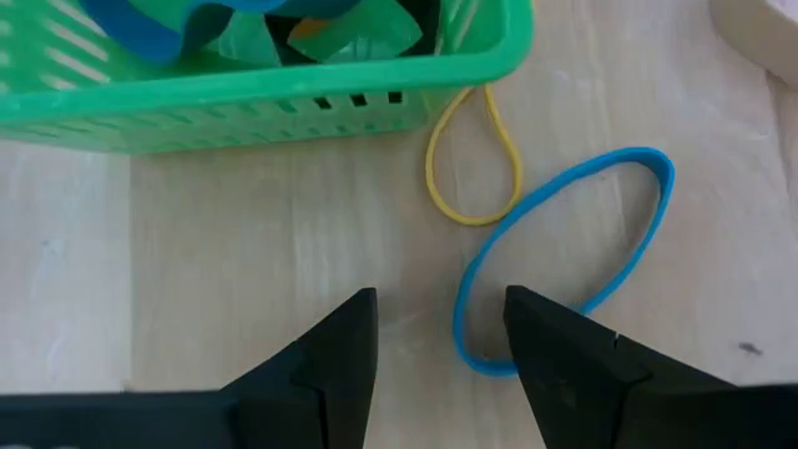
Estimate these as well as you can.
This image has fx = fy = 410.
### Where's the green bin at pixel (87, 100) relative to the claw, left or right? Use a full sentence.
To bring the tool in line with the green bin at pixel (87, 100), nudge it left.

